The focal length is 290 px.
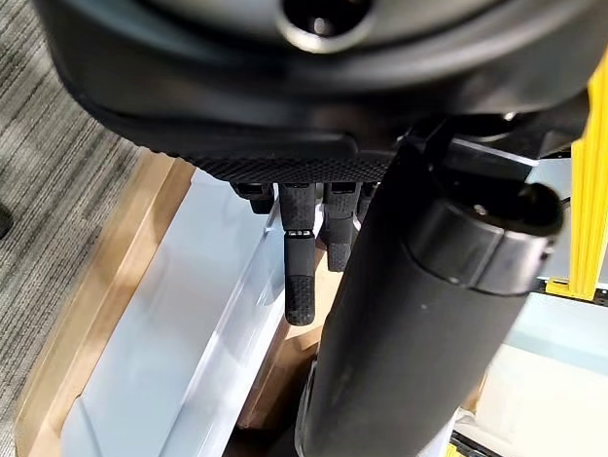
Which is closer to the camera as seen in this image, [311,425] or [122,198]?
[311,425]

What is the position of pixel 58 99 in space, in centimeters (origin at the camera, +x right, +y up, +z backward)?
(-37.5, 19.6, -47.9)

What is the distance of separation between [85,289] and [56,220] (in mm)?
138

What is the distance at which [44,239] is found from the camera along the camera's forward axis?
1.608ft

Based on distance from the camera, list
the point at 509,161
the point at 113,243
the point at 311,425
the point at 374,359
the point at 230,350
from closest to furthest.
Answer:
the point at 509,161
the point at 374,359
the point at 311,425
the point at 230,350
the point at 113,243

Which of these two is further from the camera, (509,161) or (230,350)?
(230,350)

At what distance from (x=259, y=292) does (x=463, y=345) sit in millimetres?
142

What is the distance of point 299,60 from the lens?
5.0 cm

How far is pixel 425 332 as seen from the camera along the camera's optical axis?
0.068m

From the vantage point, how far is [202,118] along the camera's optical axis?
2.32 inches

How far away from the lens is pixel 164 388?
218mm

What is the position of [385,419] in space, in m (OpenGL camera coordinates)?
(0.025, -0.059, -0.087)

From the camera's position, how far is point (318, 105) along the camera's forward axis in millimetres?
55

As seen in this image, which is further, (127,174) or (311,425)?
(127,174)

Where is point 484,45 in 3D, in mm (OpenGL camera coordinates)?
(28, 28, -45)

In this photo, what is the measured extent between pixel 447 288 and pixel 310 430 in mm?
79

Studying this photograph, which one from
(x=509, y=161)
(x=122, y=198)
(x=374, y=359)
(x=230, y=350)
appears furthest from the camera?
(x=122, y=198)

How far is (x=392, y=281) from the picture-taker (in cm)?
6.6

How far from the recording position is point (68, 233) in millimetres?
507

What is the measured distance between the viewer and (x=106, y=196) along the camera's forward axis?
1.744ft

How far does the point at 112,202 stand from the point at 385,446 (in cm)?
58.4

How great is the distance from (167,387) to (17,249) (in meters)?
0.433

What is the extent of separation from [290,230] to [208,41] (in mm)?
119
